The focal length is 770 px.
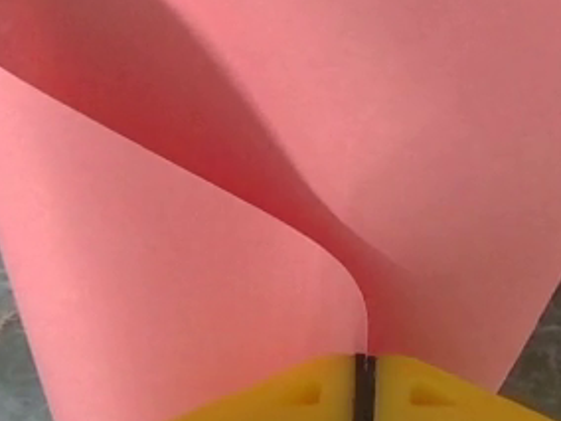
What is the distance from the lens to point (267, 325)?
0.099 meters

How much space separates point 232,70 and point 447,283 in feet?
0.122

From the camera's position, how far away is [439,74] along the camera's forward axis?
8.9 cm

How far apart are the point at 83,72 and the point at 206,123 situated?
0.017m

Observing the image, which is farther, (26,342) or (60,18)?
(26,342)

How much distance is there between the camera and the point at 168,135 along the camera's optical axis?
0.099m

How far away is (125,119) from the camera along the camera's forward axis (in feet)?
0.326

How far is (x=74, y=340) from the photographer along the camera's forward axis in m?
0.104

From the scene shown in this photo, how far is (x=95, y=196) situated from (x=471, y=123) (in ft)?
0.153

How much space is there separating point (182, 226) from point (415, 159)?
3.0 centimetres

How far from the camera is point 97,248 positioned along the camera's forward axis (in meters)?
0.100

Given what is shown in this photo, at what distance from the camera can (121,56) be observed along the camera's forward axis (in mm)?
97

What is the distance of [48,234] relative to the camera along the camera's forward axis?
0.101m

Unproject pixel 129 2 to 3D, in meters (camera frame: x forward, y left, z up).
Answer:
(0.096, 0.019, 0.026)

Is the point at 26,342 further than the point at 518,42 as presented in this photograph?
Yes

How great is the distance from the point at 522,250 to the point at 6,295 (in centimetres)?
7.5

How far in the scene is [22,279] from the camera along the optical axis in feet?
0.352

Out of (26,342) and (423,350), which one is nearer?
(423,350)

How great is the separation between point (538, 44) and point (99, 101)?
5.4 centimetres

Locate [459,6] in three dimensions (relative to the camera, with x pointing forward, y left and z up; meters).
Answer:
(0.087, -0.021, 0.024)

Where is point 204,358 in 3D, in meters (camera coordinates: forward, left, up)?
(0.101, 0.009, -0.018)
